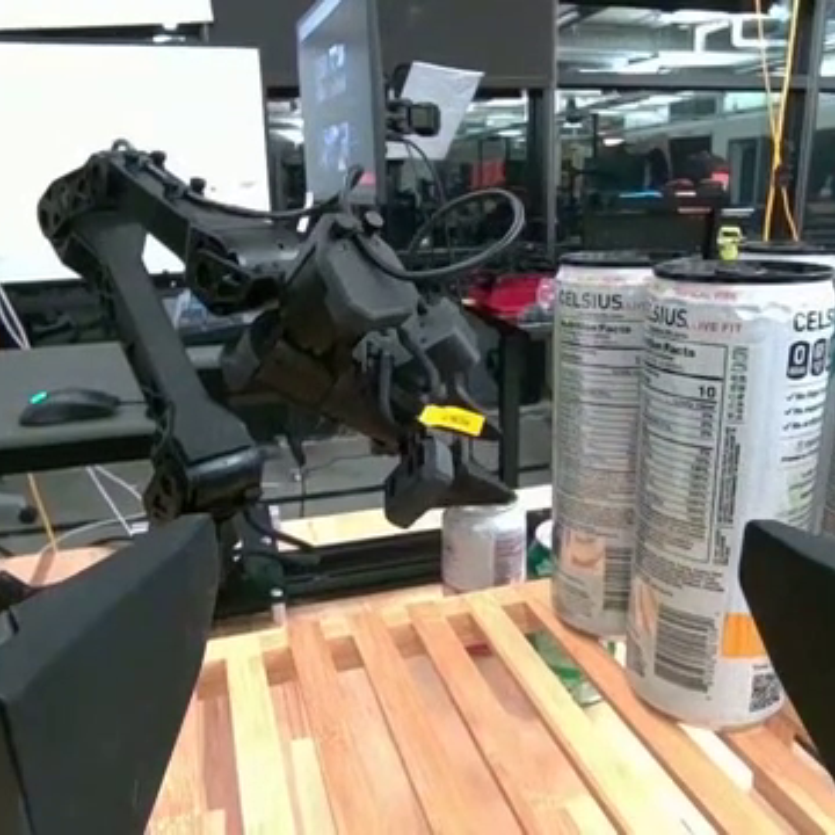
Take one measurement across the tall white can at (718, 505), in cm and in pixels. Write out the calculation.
True size ≈ 15.5 cm
Edges: (692, 722), (748, 264)
Size in pixels = √((748 - 692)² + (722 - 264)²) = 461 px
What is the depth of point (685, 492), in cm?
24.0
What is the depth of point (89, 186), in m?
0.601
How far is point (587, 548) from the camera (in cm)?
30.5
